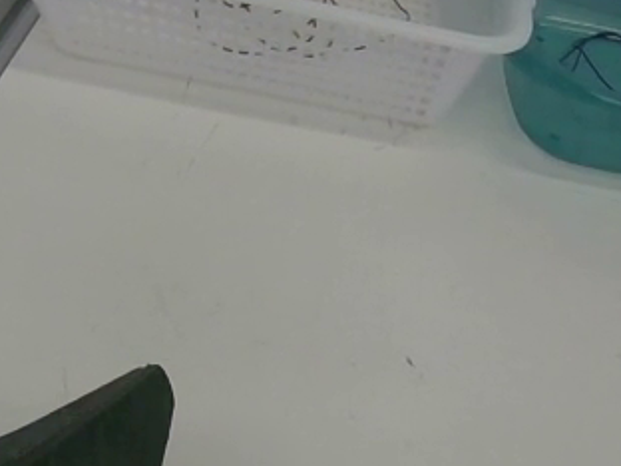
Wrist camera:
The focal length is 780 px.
> Tell me if the surface at <407, 329> is beyond 30 centimetres from the camera. Write 1 for yes and 0 for no.
1
> How far from the surface at <484, 327> is the surface at <407, 329>, in centimetres? Reply in plain English.
It comes to 5.0 centimetres.
> Measure how far the surface at <379, 283> and the surface at <570, 381> are from each other. I need it in centimetres. Reply in plain English.
Best guess: 13.1 centimetres.
> What's the depth to the surface at <570, 381>, in centimetres? Reply in plain English.
Estimated at 45.2 centimetres.
> What's the camera depth reading for the surface at <379, 283>, in centimetres? Reply in plain English.
It's about 48.3 centimetres away.
> What's the range from the camera to the surface at <414, 413>, in centimetres? Reply in plain English.
Maybe 42.5 centimetres.
> Could you figure out which of the surface at <506, 419> and the surface at <554, 271> is farther away? Reply in plain English.
Probably the surface at <554, 271>.
> Roughly how far is the surface at <506, 419> from the surface at <554, 271> in the actual scene, in centimetres? Reply in plain English.
Somewhere around 12.4 centimetres.
